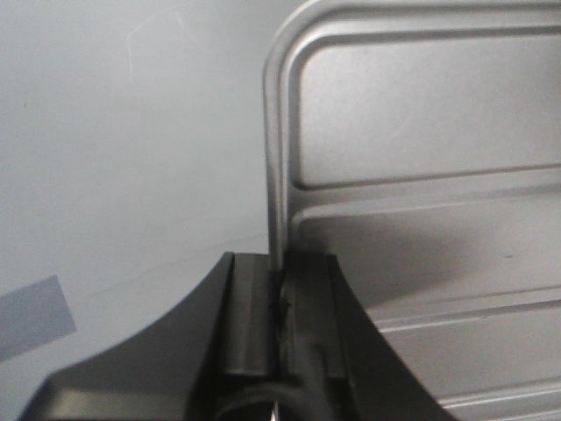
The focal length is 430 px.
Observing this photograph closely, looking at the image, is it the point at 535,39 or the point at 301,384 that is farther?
the point at 535,39

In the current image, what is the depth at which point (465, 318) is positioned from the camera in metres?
0.137

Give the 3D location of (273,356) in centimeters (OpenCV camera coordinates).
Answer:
(0.0, 3.1, 7.9)

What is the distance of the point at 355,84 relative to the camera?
0.103 metres

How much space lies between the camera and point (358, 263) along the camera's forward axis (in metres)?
0.121

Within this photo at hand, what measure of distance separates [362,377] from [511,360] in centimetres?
11.0

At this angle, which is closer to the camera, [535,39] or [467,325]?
[535,39]

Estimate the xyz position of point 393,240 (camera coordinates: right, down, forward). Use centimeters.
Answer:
(3.3, 1.4, 11.8)

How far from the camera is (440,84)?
10.6 centimetres

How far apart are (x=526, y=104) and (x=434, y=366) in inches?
3.49

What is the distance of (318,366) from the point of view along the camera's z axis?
0.230 ft

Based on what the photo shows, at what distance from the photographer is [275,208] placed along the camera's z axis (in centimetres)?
10.7

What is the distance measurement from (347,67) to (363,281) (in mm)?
62

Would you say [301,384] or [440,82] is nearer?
[301,384]

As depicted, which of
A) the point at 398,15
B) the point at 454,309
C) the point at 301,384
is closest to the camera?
the point at 301,384

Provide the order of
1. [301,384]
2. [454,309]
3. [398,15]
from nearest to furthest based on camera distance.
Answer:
[301,384]
[398,15]
[454,309]

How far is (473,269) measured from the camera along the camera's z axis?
12.9 centimetres

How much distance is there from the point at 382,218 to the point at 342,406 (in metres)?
0.059

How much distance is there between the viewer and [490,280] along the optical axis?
0.433 feet

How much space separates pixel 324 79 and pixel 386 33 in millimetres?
17

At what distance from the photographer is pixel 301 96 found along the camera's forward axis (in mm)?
102

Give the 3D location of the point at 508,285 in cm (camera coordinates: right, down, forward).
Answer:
(7.3, 3.0, 13.4)

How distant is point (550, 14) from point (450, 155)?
0.039m
